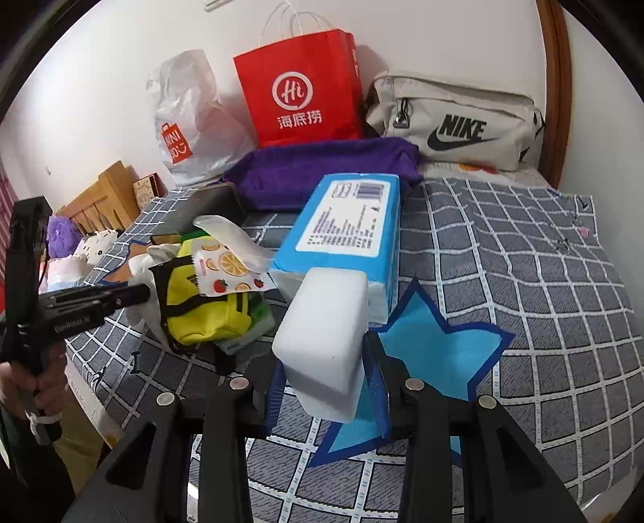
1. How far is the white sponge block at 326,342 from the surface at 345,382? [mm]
22
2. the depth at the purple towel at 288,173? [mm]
436
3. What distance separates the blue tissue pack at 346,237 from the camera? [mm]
190
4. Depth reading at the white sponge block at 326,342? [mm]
87
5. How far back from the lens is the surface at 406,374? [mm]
80
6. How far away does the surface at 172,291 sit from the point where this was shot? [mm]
182
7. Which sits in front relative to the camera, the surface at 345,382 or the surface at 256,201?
surface at 345,382
